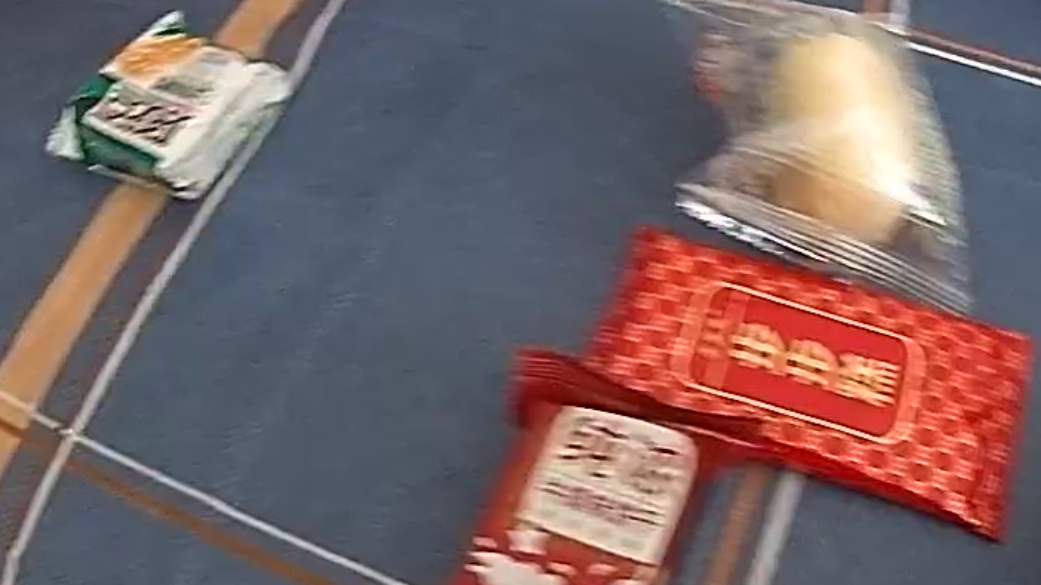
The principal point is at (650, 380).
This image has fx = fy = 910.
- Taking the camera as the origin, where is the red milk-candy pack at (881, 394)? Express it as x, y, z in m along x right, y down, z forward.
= (0.059, -0.003, 0.228)
